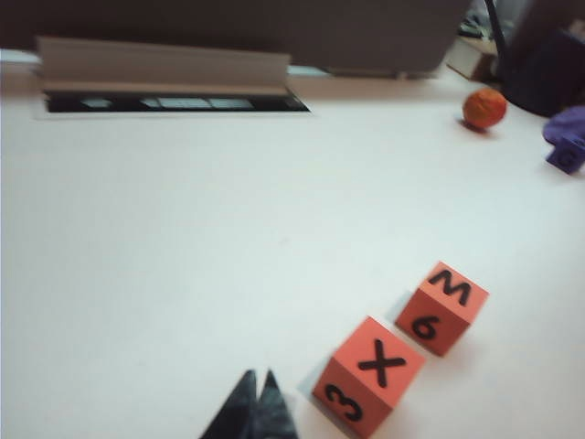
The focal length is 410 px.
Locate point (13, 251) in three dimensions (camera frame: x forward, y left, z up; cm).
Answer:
(33.8, 23.3, -2.5)

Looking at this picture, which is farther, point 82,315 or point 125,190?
point 125,190

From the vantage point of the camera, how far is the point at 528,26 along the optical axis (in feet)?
3.209

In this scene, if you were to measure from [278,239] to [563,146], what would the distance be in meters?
0.620

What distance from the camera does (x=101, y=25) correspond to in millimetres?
574

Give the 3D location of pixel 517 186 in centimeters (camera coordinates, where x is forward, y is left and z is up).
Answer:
(67.3, -35.1, 5.6)

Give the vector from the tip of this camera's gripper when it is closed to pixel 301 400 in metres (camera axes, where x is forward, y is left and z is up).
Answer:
(0.208, -0.010, -0.093)

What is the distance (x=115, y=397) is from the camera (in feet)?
0.894

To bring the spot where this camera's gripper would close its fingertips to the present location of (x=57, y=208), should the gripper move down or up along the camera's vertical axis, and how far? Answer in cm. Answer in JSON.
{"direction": "up", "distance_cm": 4.9}

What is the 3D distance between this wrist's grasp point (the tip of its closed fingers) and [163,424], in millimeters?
211

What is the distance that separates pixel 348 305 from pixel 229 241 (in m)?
0.130

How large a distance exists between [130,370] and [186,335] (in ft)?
0.153

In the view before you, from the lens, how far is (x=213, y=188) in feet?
1.532

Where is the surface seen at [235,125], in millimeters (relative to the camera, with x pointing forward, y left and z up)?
(591, 92, 135)

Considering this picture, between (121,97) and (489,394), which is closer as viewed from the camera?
(489,394)

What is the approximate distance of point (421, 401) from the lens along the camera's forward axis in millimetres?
328

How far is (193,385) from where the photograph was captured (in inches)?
11.48

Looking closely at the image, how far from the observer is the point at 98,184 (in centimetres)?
42.5

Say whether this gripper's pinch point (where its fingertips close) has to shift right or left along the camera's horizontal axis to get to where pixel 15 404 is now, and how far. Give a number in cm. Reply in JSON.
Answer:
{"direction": "left", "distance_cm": 16.5}

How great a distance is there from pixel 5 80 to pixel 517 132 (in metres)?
0.899

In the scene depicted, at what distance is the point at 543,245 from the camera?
552 millimetres

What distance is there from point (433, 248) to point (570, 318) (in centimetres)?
16.0

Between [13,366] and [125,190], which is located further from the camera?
[125,190]

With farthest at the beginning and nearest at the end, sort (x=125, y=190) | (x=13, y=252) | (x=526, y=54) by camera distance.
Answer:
(x=526, y=54), (x=125, y=190), (x=13, y=252)

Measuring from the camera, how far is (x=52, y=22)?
547 millimetres

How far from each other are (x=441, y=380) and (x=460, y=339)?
2.14 inches

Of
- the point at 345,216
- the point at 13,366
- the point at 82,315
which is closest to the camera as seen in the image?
the point at 13,366
